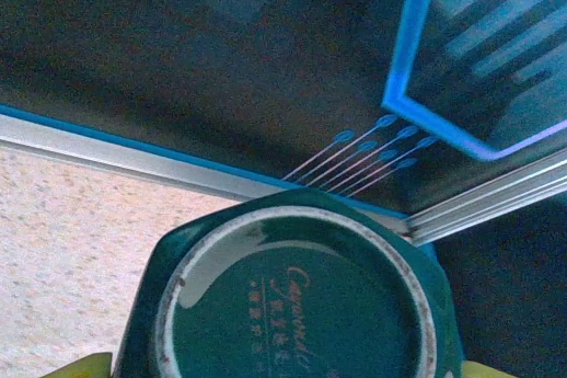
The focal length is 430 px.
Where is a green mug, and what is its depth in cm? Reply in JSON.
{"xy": [290, 362], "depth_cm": 7.1}
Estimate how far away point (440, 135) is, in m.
0.449
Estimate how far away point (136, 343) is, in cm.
7.2
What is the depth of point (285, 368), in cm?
7.0
